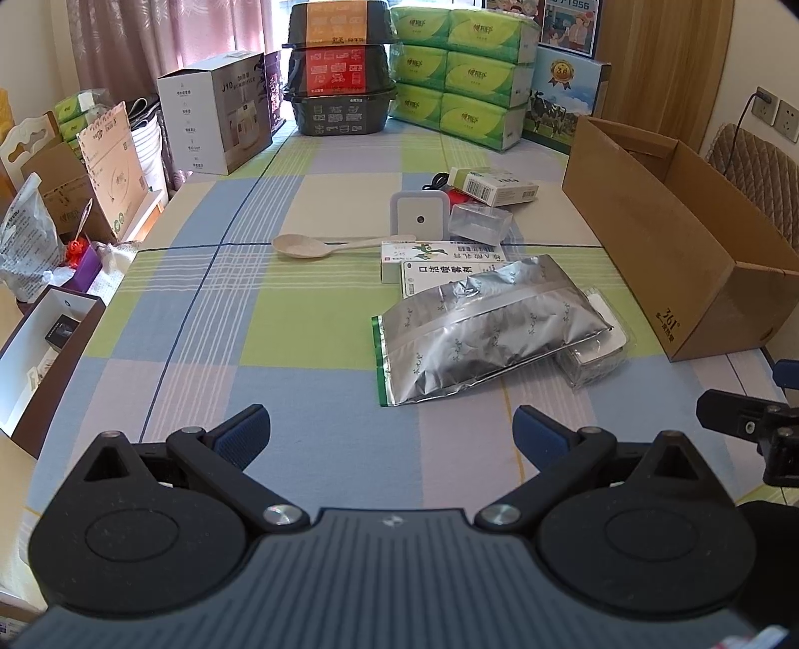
Would the barcode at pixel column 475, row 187 have a bigger row number than the silver foil pouch in an image array where row 0 is the top?
Options: no | yes
no
Reading the image line by line, starting at the top like a page of text, which of the barcode or the silver foil pouch comes earlier?
Options: the silver foil pouch | the barcode
the barcode
To drag the cardboard box at pixel column 708, row 269 toward the middle of the image, which side of it do you hold, left or right?
Options: right | left
left
Towing the barcode and the silver foil pouch away from the lens together, is the silver foil pouch the trailing one?
Options: no | yes
yes
